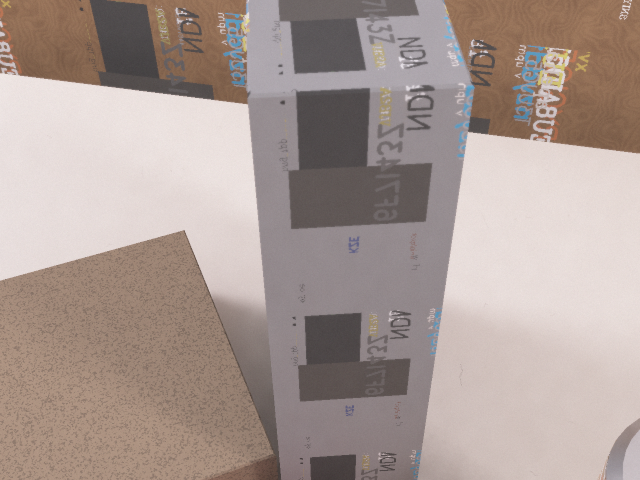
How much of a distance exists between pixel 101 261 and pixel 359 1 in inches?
9.44

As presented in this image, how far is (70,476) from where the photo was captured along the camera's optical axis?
33.6cm

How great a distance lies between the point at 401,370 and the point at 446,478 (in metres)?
0.125

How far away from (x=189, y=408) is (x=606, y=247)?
276mm

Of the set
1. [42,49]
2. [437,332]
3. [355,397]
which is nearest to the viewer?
[437,332]

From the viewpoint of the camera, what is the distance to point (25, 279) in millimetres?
415

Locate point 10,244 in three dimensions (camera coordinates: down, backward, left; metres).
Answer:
(0.003, -0.502, 0.190)

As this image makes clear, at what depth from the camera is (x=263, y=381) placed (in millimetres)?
428

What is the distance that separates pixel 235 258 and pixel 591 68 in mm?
279

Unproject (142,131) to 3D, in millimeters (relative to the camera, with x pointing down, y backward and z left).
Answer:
(-77, -581, 126)

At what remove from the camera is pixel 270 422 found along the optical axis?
0.410 m

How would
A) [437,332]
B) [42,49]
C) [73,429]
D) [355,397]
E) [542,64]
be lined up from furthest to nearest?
[42,49] → [542,64] → [73,429] → [355,397] → [437,332]

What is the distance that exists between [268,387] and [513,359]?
131mm

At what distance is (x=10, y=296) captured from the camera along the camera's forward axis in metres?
0.407

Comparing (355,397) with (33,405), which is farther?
(33,405)

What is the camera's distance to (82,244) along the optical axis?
1.644 feet

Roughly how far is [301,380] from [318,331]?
1.08 inches

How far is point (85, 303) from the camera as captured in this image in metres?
0.403

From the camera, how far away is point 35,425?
13.93 inches

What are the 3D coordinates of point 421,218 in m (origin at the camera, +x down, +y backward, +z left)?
(-0.006, -0.235, -0.029)

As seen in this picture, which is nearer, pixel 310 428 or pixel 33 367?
pixel 310 428

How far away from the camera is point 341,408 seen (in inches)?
11.86

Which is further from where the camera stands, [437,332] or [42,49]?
[42,49]
